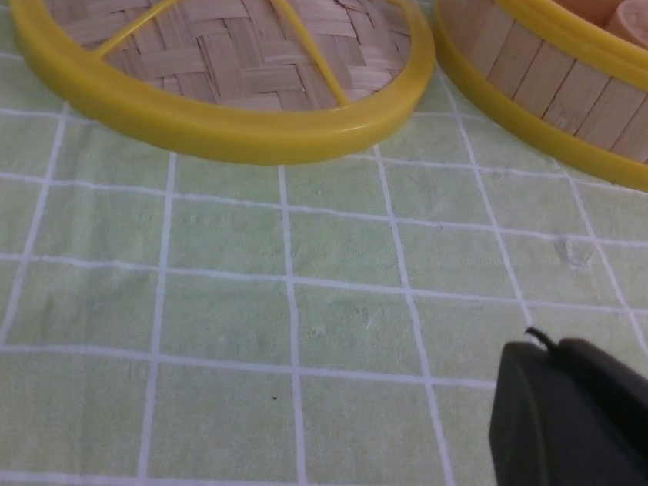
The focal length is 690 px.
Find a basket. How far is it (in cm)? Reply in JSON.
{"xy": [235, 41], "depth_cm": 31.7}
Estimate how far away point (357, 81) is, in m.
0.329
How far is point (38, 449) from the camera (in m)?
0.200
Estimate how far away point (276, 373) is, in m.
0.233
